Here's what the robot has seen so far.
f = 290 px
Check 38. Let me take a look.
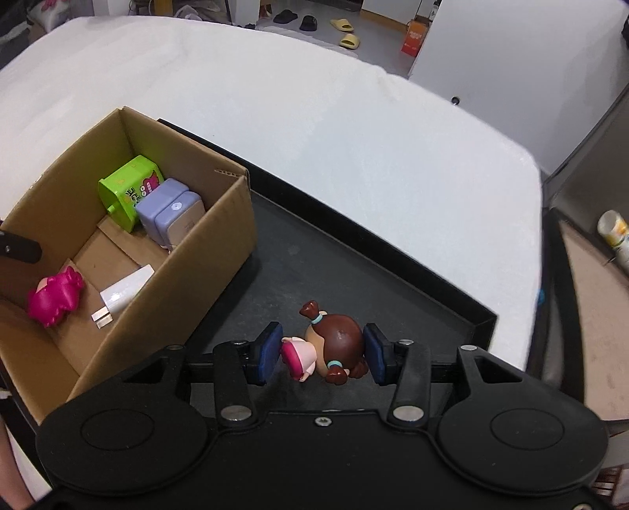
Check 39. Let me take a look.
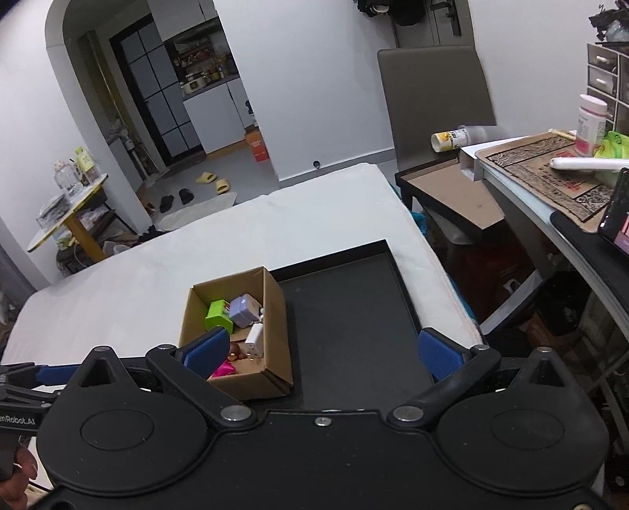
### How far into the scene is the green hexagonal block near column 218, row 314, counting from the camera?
19.6 inches

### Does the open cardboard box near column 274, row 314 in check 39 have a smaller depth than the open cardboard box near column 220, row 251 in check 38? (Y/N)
N

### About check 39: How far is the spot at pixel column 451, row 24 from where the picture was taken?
30.7 inches

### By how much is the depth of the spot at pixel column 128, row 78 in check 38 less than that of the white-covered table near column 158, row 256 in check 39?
18.6 inches

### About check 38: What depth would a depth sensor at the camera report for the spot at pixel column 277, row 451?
1.8 inches

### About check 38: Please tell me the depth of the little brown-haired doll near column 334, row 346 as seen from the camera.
4.7 inches

